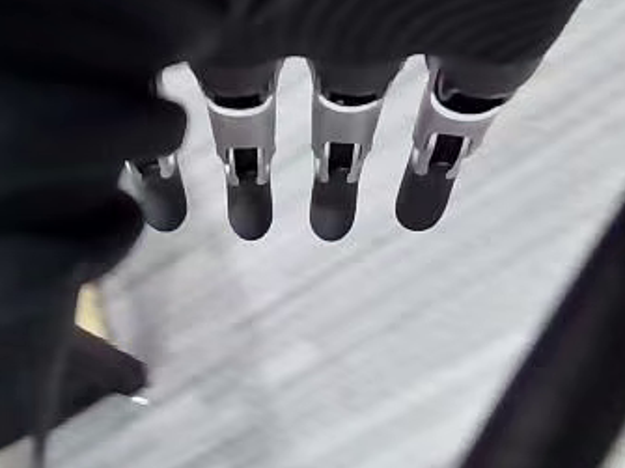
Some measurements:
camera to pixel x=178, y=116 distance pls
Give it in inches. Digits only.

2.6

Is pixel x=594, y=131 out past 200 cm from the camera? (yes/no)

no

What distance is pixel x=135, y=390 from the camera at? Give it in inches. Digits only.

28.0

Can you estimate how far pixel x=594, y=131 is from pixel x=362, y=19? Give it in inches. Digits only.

28.5

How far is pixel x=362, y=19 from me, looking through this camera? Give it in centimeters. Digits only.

8.0

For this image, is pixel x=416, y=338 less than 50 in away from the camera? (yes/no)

yes

